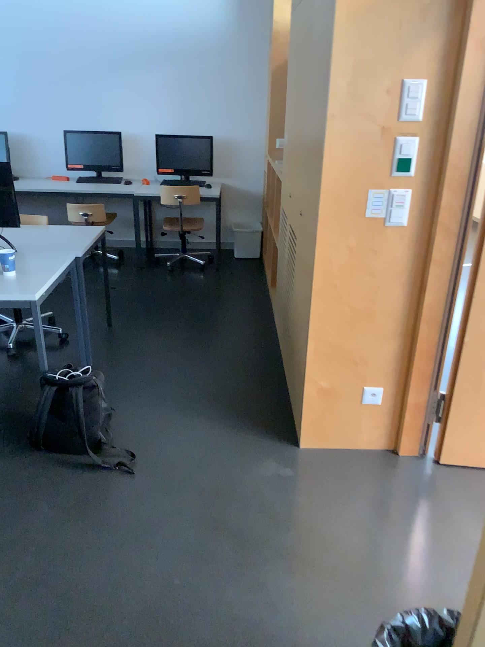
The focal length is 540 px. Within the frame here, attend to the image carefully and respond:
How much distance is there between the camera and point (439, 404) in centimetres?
247

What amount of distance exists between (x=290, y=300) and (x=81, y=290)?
160 cm

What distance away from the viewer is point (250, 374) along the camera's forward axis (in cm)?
330

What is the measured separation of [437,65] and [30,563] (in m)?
2.33

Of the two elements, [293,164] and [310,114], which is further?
[293,164]

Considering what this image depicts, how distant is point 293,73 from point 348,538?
8.07 ft

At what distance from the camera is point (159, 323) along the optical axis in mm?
3996

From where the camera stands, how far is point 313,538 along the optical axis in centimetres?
206

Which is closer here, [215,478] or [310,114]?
[215,478]

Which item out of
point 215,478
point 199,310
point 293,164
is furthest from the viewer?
point 199,310

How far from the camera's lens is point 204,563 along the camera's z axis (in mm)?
1942

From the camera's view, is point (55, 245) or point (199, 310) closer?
point (55, 245)

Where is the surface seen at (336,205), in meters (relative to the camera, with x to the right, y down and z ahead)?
(0.38, -0.45, 2.18)

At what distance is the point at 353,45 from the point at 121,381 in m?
2.14

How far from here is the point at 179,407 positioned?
9.62ft

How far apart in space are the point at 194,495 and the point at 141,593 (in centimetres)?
51

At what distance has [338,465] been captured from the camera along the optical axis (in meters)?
2.49

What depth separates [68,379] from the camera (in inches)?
96.4

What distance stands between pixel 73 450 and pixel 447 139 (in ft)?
6.78

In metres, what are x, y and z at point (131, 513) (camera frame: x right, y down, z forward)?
(-0.44, 0.79, 2.16)

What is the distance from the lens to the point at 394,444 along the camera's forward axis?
2.58 m

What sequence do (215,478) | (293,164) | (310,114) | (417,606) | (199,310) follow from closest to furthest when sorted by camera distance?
(417,606), (215,478), (310,114), (293,164), (199,310)

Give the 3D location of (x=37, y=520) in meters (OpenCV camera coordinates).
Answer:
(-0.80, 0.80, 2.12)
